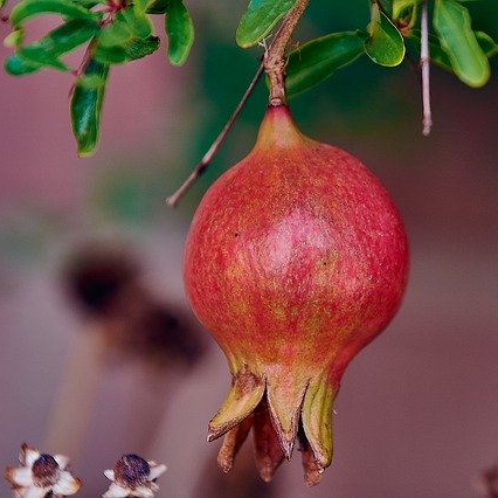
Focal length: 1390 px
[request] Before I do anything, I need to know how wide the green foliage at (88, 106) is.
[reply] 0.8cm
[request] what length is the pomegranate
[reply] 8.6cm
[request] Along whichever side is longest, how long is the branch at (215, 143)?
[reply] 4.4cm
[request] From this photo, how wide is the branch at (215, 143)?
[reply] 0.2cm
[request] How broad is the pomegranate?
[reply] 5.1cm
[request] Could you tell me how far apart the branch at (215, 143) and the green foliage at (88, 106) really are?
[reply] 3.4cm
